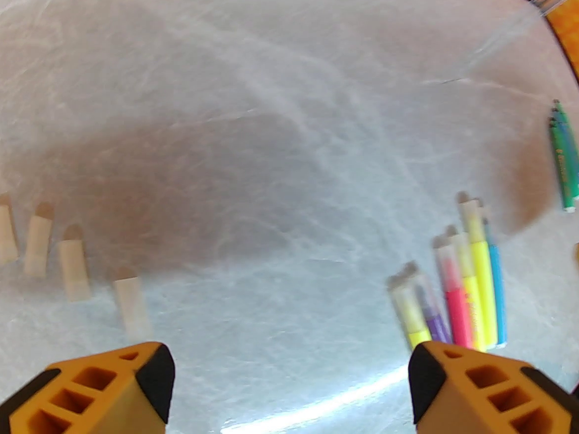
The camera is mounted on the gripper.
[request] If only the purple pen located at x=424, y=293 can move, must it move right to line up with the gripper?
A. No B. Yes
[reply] A
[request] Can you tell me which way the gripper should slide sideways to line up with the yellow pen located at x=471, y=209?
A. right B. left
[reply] A
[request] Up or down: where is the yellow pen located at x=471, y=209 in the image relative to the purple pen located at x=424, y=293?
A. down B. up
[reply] B
